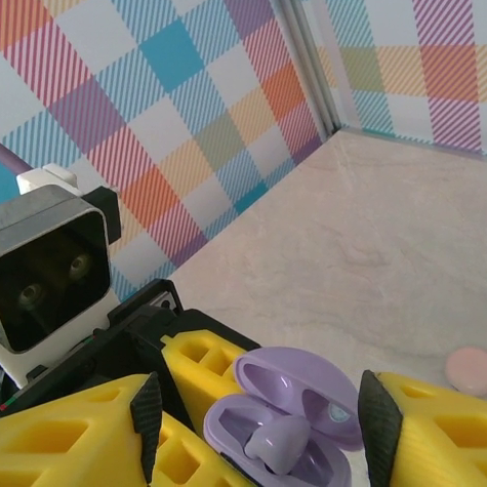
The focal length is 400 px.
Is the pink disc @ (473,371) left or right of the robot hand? Right
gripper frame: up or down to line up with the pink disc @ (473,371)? Down
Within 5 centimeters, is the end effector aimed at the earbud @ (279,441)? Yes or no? Yes
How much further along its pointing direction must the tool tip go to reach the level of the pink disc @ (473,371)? Around 23.7 centimeters
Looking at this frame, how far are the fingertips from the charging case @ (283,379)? Around 2.8 centimeters
